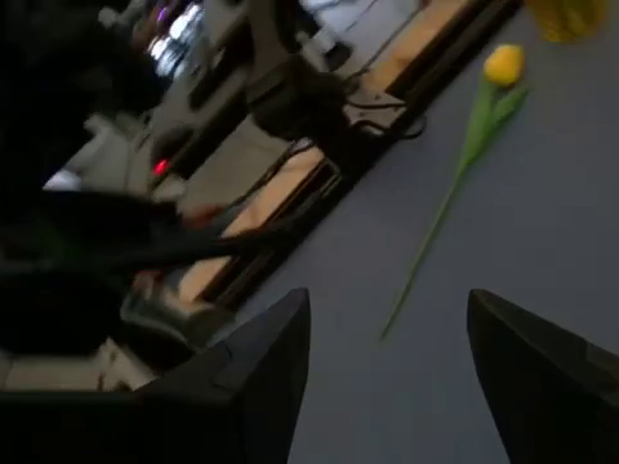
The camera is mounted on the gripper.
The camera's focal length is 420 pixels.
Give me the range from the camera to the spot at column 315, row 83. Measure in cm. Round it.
Somewhere near 45 centimetres.
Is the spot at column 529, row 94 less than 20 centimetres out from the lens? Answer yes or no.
No
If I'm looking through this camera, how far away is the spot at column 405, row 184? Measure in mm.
The depth is 449 millimetres.
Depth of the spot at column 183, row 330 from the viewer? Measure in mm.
The camera is 463 millimetres from the spot at column 183, row 330.
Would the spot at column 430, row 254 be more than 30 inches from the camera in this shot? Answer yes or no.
No
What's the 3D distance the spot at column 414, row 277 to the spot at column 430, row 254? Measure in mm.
Just about 26 millimetres.
